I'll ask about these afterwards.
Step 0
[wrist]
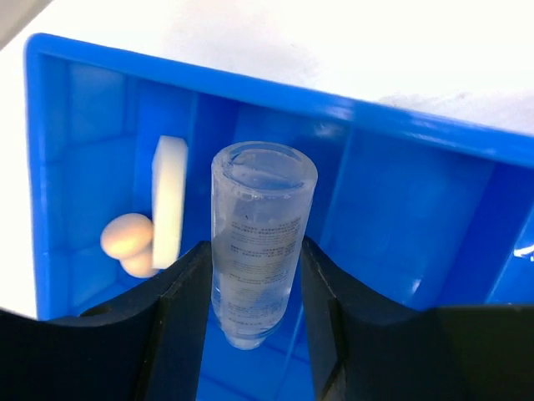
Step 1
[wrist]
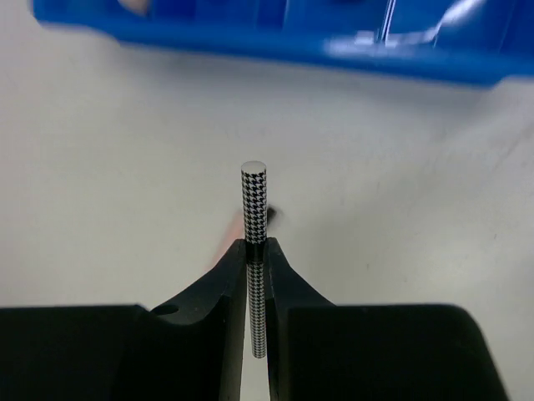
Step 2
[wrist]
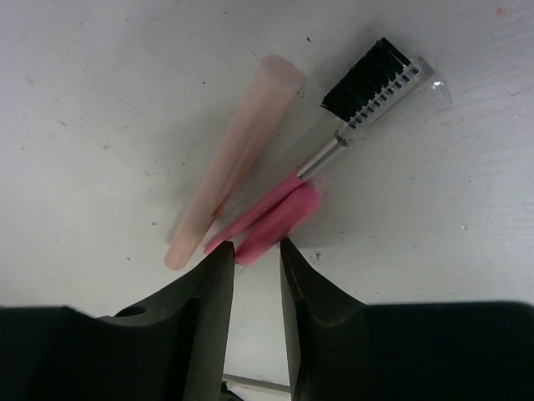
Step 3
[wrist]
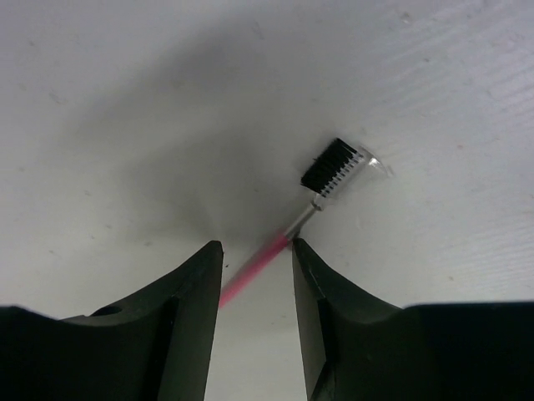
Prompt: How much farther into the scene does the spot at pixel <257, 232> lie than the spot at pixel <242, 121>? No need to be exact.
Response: About 3 centimetres.

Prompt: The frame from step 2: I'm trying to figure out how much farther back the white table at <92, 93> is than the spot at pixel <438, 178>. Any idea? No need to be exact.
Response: About 2 centimetres.

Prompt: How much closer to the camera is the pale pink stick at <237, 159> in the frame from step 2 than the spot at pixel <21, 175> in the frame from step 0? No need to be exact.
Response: 20 centimetres.

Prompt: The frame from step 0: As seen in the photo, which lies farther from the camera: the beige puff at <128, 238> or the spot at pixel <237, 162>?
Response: The beige puff at <128, 238>.

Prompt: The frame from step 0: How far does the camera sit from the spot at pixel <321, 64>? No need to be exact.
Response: About 21 centimetres.

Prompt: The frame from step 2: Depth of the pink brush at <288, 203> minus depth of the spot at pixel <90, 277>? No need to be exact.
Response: About -14 centimetres.

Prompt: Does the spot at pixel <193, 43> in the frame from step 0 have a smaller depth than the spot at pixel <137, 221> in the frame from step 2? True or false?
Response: False.

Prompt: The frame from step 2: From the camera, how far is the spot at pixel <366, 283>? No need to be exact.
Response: About 15 centimetres.

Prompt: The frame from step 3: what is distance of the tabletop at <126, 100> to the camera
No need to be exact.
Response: About 12 centimetres.

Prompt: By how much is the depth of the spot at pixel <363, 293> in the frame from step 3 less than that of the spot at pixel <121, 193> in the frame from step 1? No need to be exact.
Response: 27 centimetres.

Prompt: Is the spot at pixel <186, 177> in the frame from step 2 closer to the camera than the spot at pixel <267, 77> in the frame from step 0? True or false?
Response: True.

